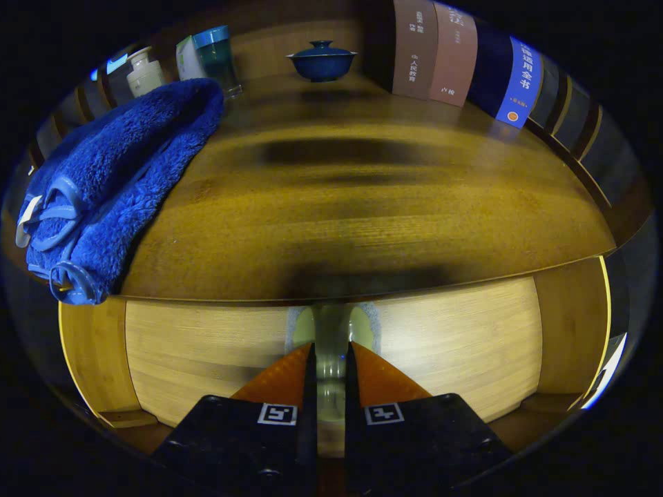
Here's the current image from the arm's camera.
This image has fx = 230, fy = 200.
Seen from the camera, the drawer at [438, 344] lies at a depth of 8 cm.
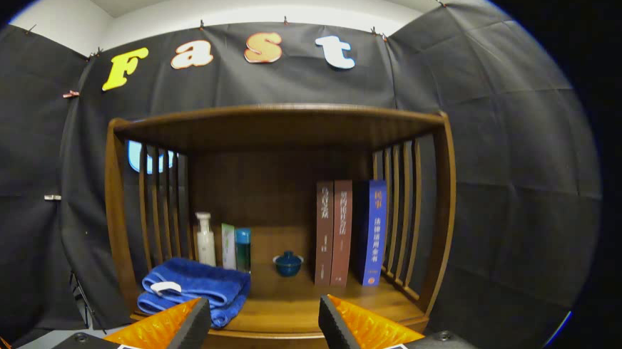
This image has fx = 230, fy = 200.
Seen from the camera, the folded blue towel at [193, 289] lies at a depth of 32 cm.
